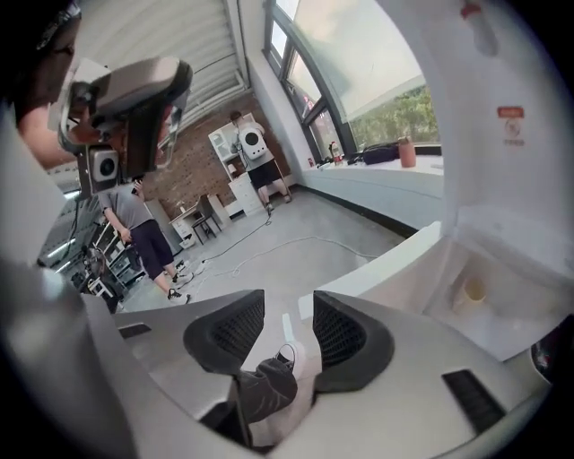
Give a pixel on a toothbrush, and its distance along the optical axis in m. toothbrush not visible
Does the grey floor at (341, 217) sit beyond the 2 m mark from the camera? no
